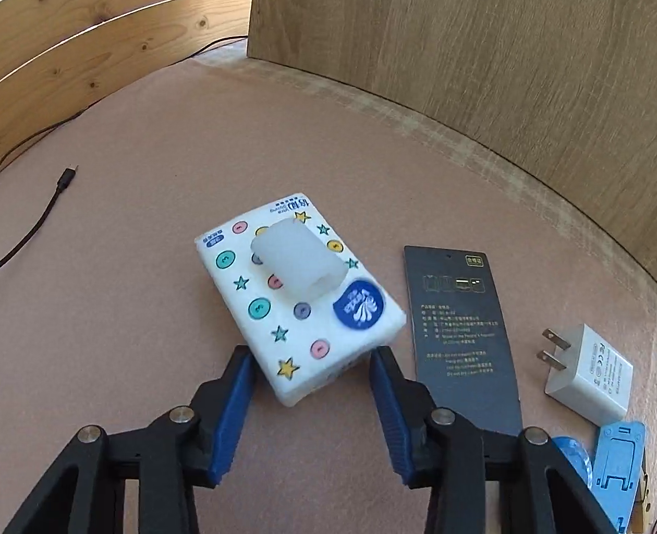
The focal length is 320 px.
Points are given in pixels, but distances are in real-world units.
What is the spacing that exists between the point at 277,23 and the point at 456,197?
10.58 inches

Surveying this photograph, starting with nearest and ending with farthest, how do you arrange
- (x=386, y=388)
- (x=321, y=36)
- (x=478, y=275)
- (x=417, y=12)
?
(x=386, y=388)
(x=478, y=275)
(x=417, y=12)
(x=321, y=36)

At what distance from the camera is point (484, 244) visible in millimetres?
169

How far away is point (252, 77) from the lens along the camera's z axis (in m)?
0.278

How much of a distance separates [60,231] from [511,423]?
27.6 centimetres

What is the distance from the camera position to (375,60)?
0.802 feet

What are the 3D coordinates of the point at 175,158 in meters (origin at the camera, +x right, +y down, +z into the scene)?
(-0.105, -0.076, 0.196)

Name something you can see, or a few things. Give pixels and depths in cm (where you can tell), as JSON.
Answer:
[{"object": "blue stand", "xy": [620, 463]}, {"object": "white translucent sleeve", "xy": [297, 267], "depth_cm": 10.3}, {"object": "soft tissue pack", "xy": [300, 317], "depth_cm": 10.3}, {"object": "white charger", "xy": [592, 374]}, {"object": "blue lid", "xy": [571, 458]}, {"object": "black card", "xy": [461, 338], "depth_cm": 13.5}]

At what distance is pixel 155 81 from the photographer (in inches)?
11.04

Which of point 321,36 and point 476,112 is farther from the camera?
point 321,36

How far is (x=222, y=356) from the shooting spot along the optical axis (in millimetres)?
125

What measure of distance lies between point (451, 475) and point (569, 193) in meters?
0.246

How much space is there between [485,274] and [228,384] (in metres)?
0.135

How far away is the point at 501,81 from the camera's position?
0.191m

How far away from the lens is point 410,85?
0.240 meters

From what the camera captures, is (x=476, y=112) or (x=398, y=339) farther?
(x=476, y=112)

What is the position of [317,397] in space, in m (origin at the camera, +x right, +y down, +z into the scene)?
(-0.004, 0.051, 0.118)

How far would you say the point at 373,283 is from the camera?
111 mm
